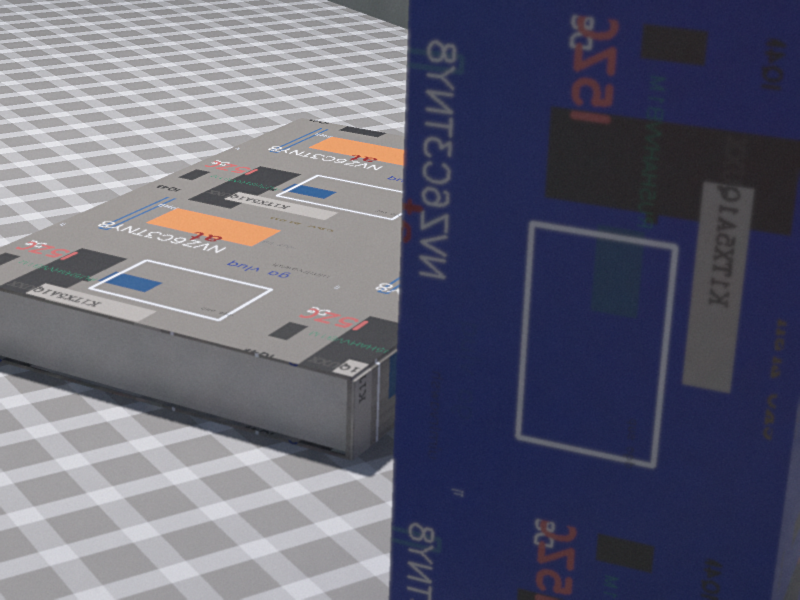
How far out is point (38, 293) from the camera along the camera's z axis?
0.446 metres

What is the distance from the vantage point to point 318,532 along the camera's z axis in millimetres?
376

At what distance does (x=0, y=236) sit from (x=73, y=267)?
0.327ft

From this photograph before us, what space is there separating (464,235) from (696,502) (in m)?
0.060

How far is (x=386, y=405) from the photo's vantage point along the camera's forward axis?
421mm

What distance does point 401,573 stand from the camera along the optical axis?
301 millimetres

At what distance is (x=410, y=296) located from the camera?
28.0cm

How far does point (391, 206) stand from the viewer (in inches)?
20.66

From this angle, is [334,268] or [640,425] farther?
[334,268]

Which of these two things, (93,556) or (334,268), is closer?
(93,556)

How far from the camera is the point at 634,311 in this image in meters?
0.265

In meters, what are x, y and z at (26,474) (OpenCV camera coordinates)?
(-0.092, 0.043, 0.397)

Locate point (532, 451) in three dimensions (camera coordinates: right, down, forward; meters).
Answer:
(0.023, 0.026, 0.281)

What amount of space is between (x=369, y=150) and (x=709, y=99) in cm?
34.0

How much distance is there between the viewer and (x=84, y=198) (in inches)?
23.40

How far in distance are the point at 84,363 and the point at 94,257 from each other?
0.041 meters

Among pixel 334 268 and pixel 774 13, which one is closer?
pixel 774 13
